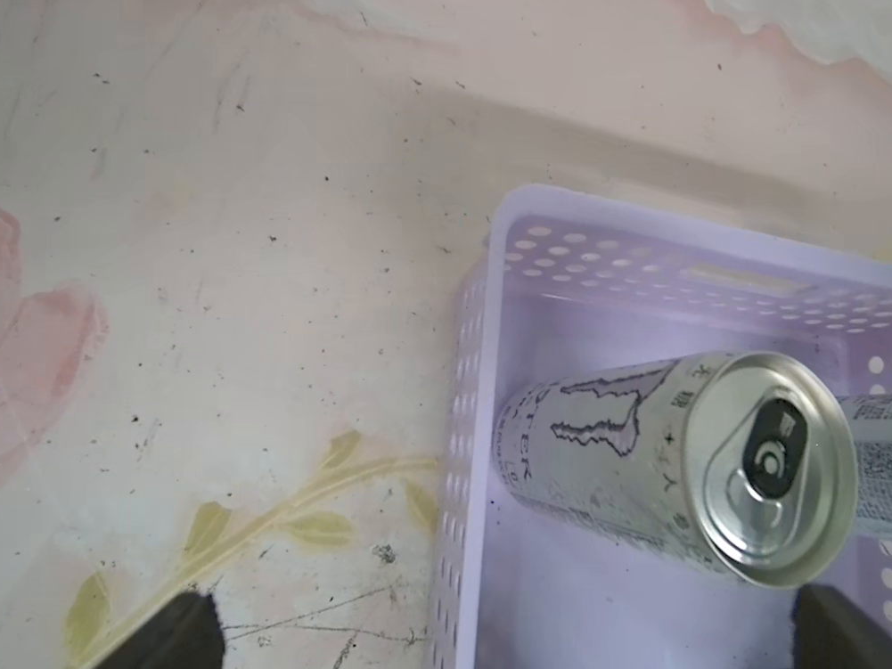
(1) From the fingertips, how far forward (along the gripper axis) is the basket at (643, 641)?
Solution: 11.9cm
(2) Calculate the end-effector-frame translation, excluding approach, that aligns the gripper with the basket.
Solution: right: 6.5cm / down: 18.0cm
